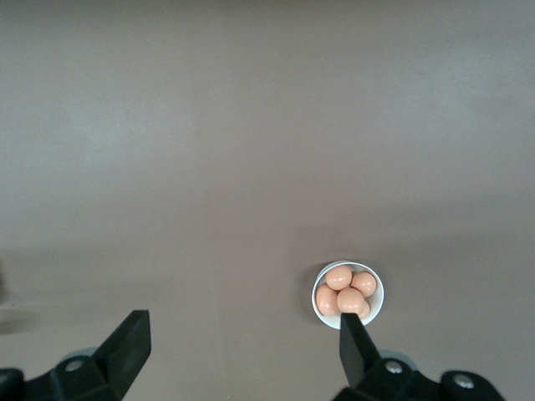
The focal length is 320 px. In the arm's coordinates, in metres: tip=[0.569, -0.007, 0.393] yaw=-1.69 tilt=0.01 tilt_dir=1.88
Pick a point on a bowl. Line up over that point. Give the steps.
Bowl: at (376, 300)
Going straight down, the gripper lands at: (262, 209)
Offset right in the picture ≈ 0.190 m
Offset up in the picture ≈ -0.149 m
Picture right, in the arm's axes = (cos(yaw), sin(yaw)) = (cos(-1.69), sin(-1.69)) = (-0.119, -0.993)
Picture up, in the arm's axes = (-sin(yaw), cos(yaw)) = (0.993, -0.119)
Move = offset right × picture right + offset up × picture up = 0.190 × (-0.119, -0.993) + (-0.149) × (0.993, -0.119) = (-0.171, -0.171) m
New position = tip + move = (0.569, -0.007) + (-0.171, -0.171) = (0.398, -0.178) m
Length of the move = √((-0.171)² + (-0.171)²) = 0.242 m
Lined up to begin with (within 0.02 m)? 0.242 ≥ 0.02, so no
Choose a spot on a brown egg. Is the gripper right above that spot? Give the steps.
Brown egg: at (338, 277)
Going straight down, the gripper lands at: (262, 209)
Offset right in the picture ≈ 0.123 m
Offset up in the picture ≈ -0.105 m
Picture right, in the arm's axes = (cos(yaw), sin(yaw)) = (cos(-1.69), sin(-1.69)) = (-0.119, -0.993)
Picture up, in the arm's axes = (-sin(yaw), cos(yaw)) = (0.993, -0.119)
Move = offset right × picture right + offset up × picture up = 0.123 × (-0.119, -0.993) + (-0.105) × (0.993, -0.119) = (-0.119, -0.110) m
New position = tip + move = (0.569, -0.007) + (-0.119, -0.110) = (0.450, -0.117) m
Length of the move = √((-0.119)² + (-0.110)²) = 0.162 m
Lined up (within 0.02 m)? 0.162 ≥ 0.02, so no
